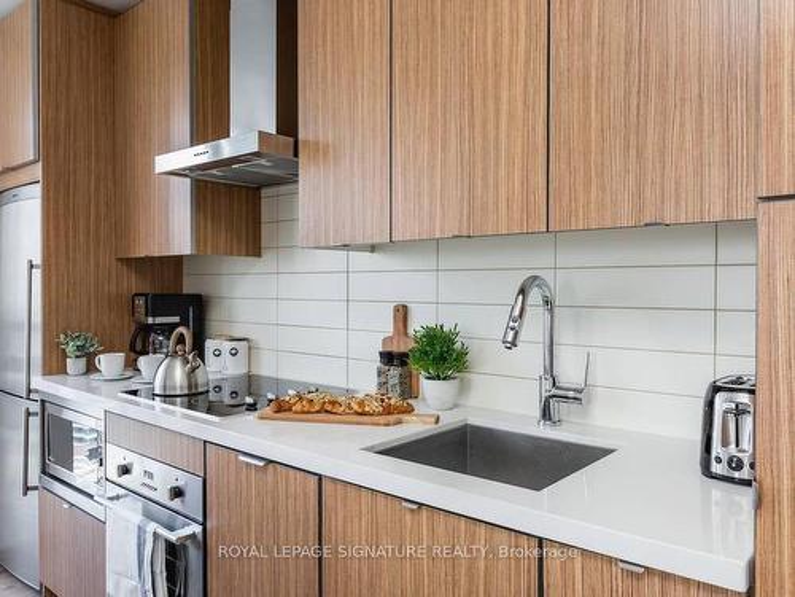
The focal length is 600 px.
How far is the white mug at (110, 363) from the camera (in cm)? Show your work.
Edges: (94, 363), (125, 363)
True span ≈ 12.7 cm
Apparent span = 125 - 94 = 31 px
Distance = focal length * true span / apparent span = 600 * 12.7 / 31 = 245.8 cm
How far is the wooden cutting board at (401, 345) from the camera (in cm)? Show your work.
Edges: (398, 303), (411, 397)
True span ≈ 32.8 cm
Apparent span = sqrt((411 - 398)^2 + (397 - 303)^2) = 95 px
Distance = focal length * true span / apparent span = 600 * 32.8 / 95 = 207.2 cm
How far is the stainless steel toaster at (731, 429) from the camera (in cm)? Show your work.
Edges: (729, 374), (728, 482)
True span ≈ 21.0 cm
Apparent span = sqrt((729 - 728)^2 + (482 - 374)^2) = 108 px
Distance = focal length * true span / apparent span = 600 * 21.0 / 108 = 116.7 cm
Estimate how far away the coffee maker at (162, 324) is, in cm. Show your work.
Edges: (133, 324), (205, 324)
True span ≈ 33.0 cm
Apparent span = 205 - 133 = 72 px
Distance = focal length * true span / apparent span = 600 * 33.0 / 72 = 275.0 cm
